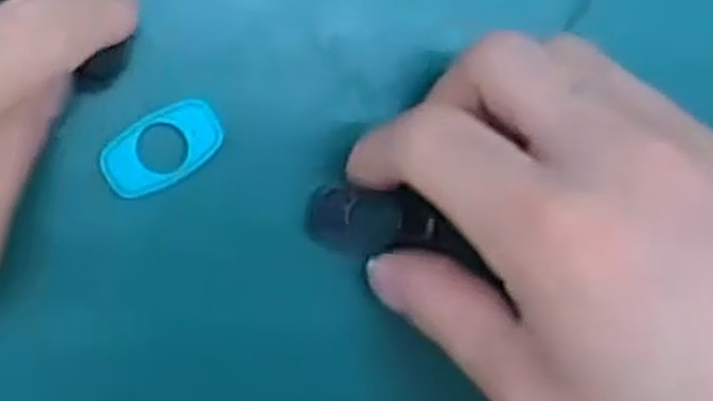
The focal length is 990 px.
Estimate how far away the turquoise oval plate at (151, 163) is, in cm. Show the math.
Edge pixels: (105, 180), (219, 118)
Real size ≈ 3.4 cm
Apparent size = √((219 - 105)² + (180 - 118)²) = 130 px
Depth = focal length · real size / apparent size = 990 · 3.4 / 130 = 25.9 cm
